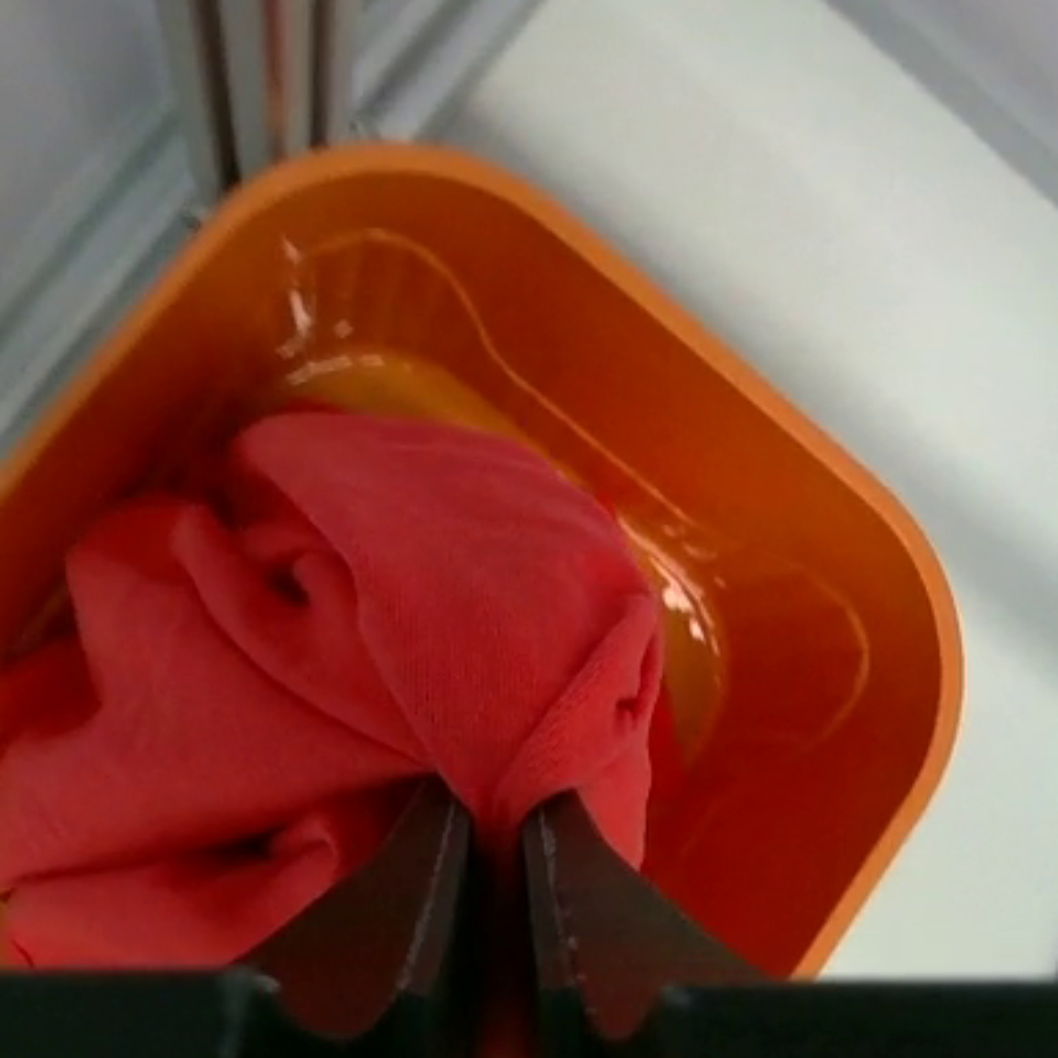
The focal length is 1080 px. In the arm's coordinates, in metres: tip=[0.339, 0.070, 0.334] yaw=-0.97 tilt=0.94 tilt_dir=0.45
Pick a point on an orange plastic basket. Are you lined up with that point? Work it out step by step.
Orange plastic basket: pixel (399, 278)
Spot straight below the gripper: (499, 776)
Offset right in the picture ~ 0.006 m, ignoring height (the point only appears left of the landing spot because of the viewpoint)
Offset up in the picture ~ 0.154 m
Picture right, in the arm's axes = (cos(yaw), sin(yaw)) = (cos(-0.97), sin(-0.97)) = (0.565, -0.825)
Picture up, in the arm's axes = (-sin(yaw), cos(yaw)) = (0.825, 0.565)
Move = offset right * picture right + offset up * picture up = 0.006 * (0.565, -0.825) + 0.154 * (0.825, 0.565) = (0.130, 0.082) m
Goal = tip + move = (0.339, 0.070) + (0.130, 0.082) = (0.469, 0.152) m
Length of the move = sqrt(0.130**2 + 0.082**2) = 0.154 m
Lined up (within 0.02 m)? 0.154 >= 0.02, so no
